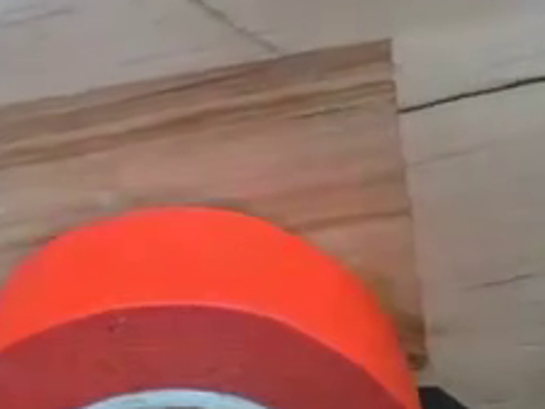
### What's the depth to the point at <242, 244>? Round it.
Roughly 9 centimeters.

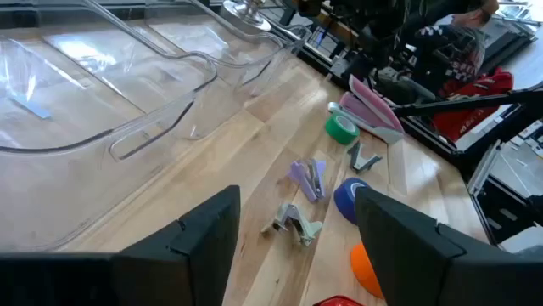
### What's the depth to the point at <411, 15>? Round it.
Roughly 64 centimeters.

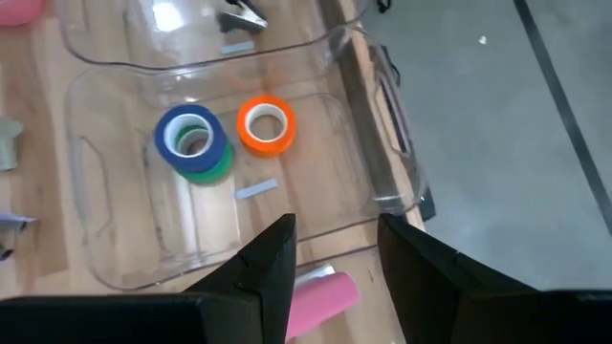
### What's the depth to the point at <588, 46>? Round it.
Roughly 147 centimeters.

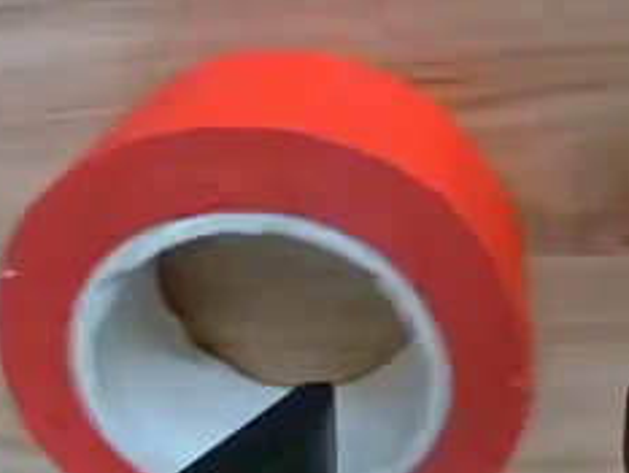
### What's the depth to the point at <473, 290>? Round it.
Roughly 9 centimeters.

